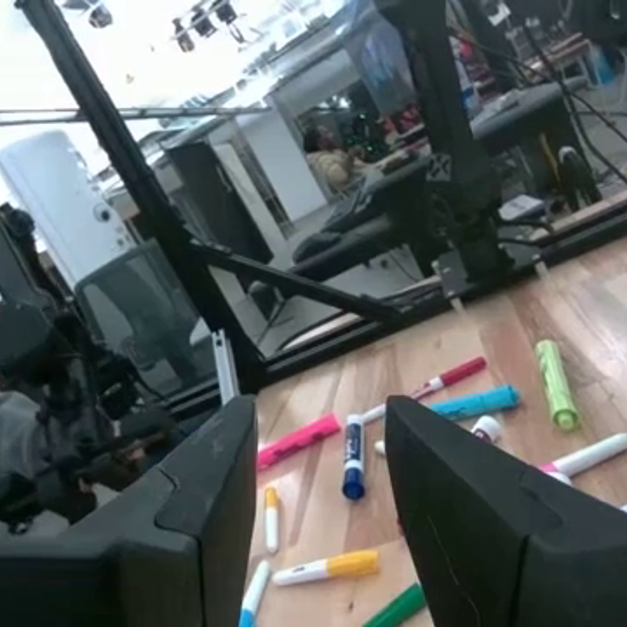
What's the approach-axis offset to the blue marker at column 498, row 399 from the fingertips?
I'd say 0.312 m.
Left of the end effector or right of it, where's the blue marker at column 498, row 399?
I'd say right.
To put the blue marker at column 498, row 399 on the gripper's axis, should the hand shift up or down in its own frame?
Move the gripper down.
